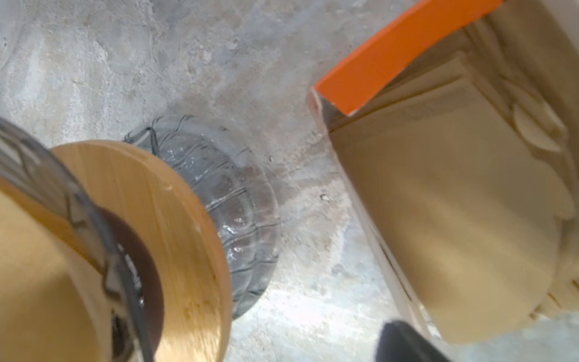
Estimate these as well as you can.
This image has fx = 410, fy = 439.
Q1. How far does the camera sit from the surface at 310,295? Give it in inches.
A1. 9.5 inches.

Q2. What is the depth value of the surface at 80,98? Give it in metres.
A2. 0.243 metres.

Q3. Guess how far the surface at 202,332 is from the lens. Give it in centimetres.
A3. 13.3 centimetres.

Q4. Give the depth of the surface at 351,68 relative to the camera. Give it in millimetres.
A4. 105 millimetres.

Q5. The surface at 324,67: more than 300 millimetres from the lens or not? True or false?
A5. False.

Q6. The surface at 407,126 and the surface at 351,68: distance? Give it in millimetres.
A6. 57 millimetres.

